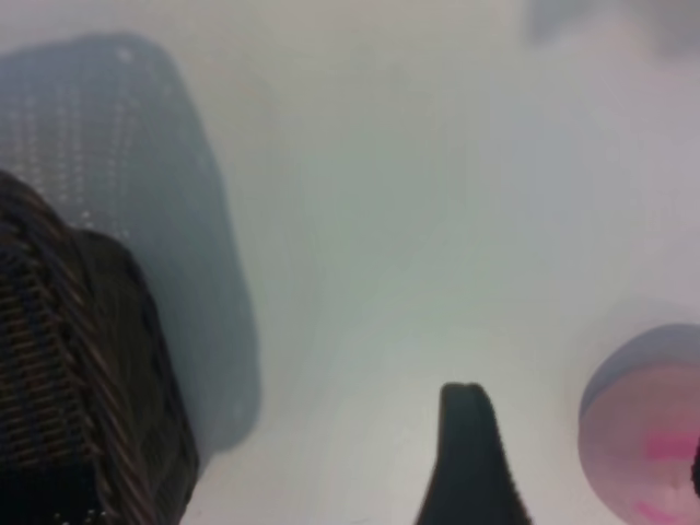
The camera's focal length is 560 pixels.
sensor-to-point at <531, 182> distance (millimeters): 213
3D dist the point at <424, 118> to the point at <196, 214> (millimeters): 109
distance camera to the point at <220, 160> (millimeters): 245
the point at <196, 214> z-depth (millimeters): 252
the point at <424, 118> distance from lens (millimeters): 227
